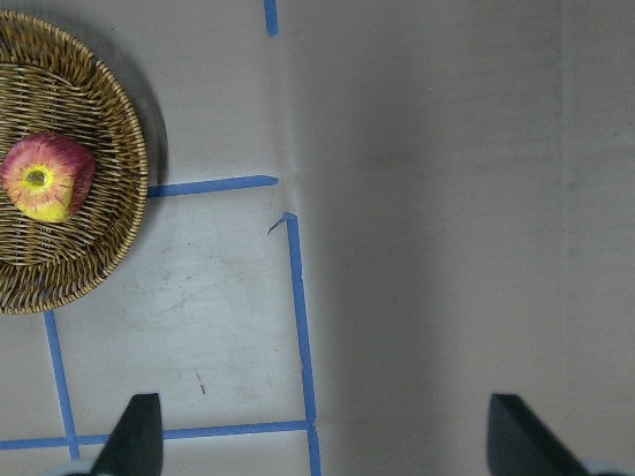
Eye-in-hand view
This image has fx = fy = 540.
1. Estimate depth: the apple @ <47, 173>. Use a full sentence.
In this image, the depth of the apple @ <47, 173> is roughly 16.3 inches.
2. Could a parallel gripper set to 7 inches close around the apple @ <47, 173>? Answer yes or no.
yes
